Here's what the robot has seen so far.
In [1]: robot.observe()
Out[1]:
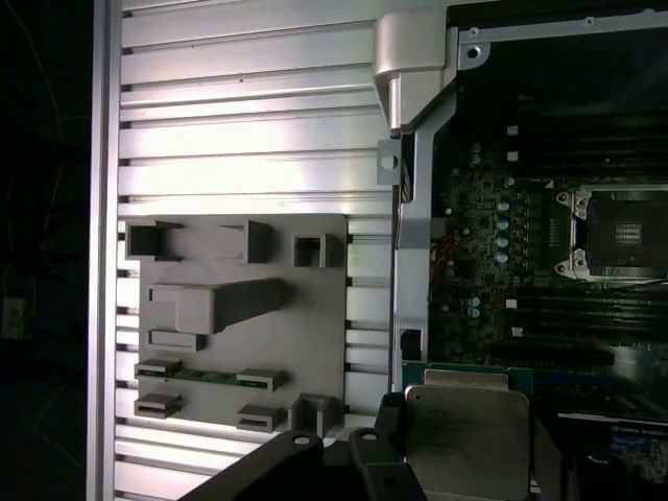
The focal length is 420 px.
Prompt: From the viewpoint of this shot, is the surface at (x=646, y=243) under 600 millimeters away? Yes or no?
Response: Yes.

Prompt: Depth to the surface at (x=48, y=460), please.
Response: 1424 millimeters.

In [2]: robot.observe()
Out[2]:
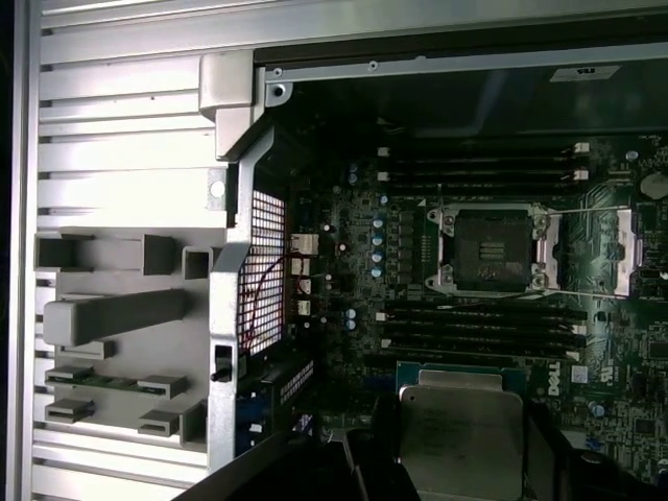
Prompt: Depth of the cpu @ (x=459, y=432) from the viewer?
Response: 154 millimeters.

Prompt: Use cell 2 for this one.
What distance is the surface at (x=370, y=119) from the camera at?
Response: 300 millimeters.

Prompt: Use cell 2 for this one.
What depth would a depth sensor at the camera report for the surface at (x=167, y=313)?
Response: 383 millimeters.

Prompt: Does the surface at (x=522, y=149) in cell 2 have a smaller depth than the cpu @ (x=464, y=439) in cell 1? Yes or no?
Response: No.

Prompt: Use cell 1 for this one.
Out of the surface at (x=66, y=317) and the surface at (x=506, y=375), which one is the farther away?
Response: The surface at (x=66, y=317).

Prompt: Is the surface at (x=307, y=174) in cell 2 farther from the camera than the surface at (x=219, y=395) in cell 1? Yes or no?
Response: No.

